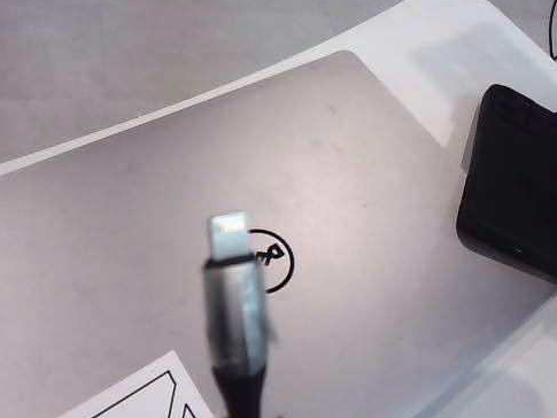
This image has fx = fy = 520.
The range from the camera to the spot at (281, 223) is 31 cm.
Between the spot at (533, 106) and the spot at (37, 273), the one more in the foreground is the spot at (37, 273).
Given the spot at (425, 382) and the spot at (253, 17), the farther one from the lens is the spot at (253, 17).
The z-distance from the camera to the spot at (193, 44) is 139 cm.
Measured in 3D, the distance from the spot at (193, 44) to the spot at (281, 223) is 119 cm.
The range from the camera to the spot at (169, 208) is 30 cm.
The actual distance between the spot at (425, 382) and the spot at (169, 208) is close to 17 cm.
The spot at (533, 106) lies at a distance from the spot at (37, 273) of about 37 cm.
